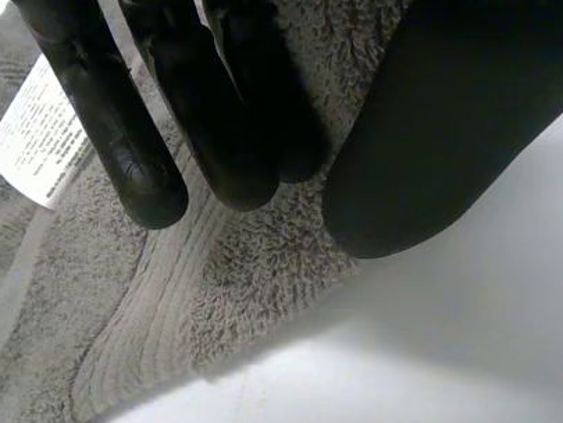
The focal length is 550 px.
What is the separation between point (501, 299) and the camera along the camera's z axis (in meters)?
0.13

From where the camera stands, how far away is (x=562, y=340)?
0.12 meters

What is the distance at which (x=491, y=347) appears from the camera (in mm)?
131

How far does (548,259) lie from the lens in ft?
0.43

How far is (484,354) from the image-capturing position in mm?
132

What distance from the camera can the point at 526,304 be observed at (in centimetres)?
13.0

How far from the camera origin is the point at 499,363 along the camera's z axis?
129 millimetres
